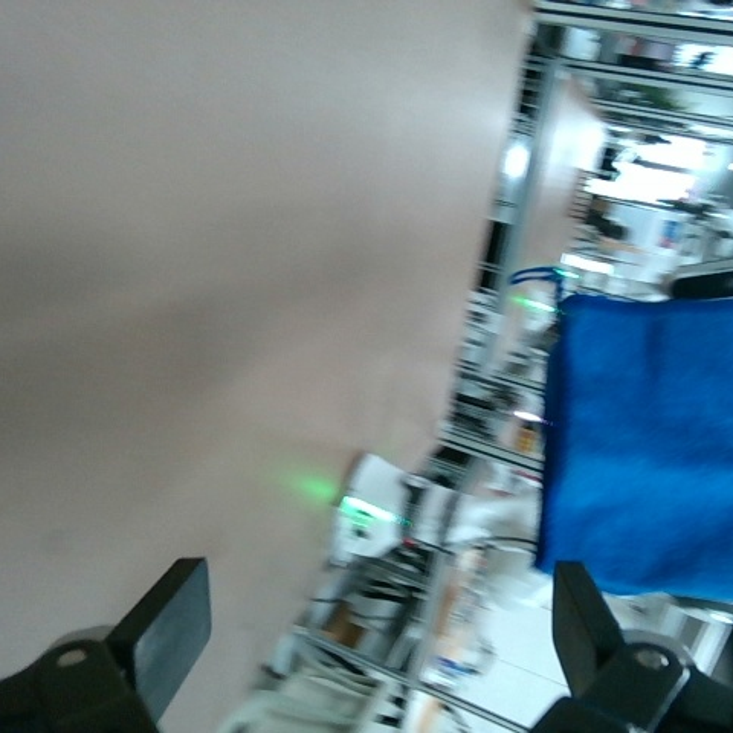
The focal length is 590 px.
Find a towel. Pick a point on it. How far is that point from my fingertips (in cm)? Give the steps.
Where the fingertips would meet: pixel (381, 596), depth ≈ 16.4 cm
Towel: pixel (665, 443), depth ≈ 25.8 cm
Forward = object depth - fingertip depth = 25.8 - 16.4 = 9.4 cm
Right of the fingertips ≈ 11.8 cm
Down from the fingertips ≈ -3.1 cm
Distance = sqrt(forward^2 + right^2 + down^2) = sqrt(9.4^2 + 11.8^2 + (-3.1)^2) = 15.4 cm
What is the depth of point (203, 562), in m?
0.152
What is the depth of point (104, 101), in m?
0.407
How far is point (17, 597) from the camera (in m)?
0.451
